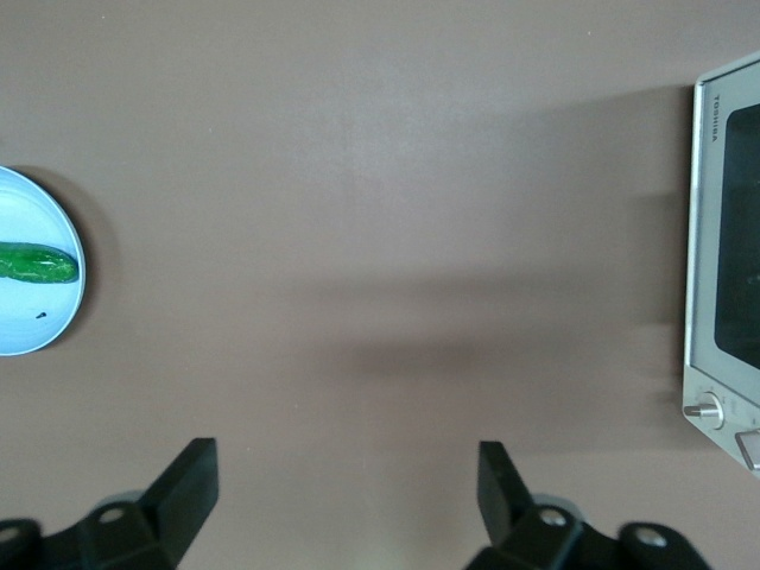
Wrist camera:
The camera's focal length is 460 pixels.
I need the approach-axis distance from the fingertips to the round knob at [703, 411]. In millimeters, please.
Answer:
288
